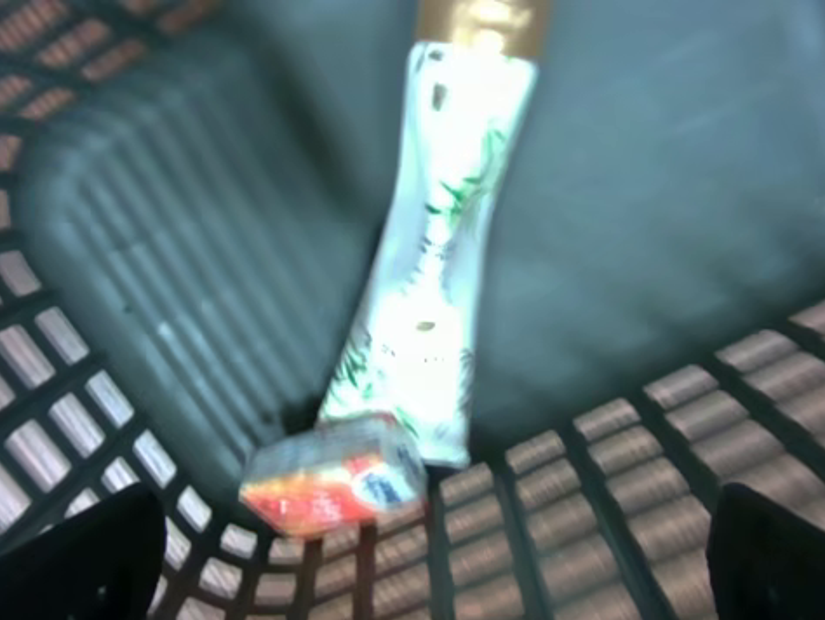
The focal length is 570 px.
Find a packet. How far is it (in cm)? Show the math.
Position in the image: (333, 478)
Endpoints: (243, 501), (418, 456)
Size in the image = sqrt((418 - 243)^2 + (501 - 456)^2) = 181 px
True size ≈ 8.5 cm
Distance = focal length * true size / size in the image = 570 * 8.5 / 181 = 26.8 cm
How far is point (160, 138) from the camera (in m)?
0.256
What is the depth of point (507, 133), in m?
0.203
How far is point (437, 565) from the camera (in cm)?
23.6
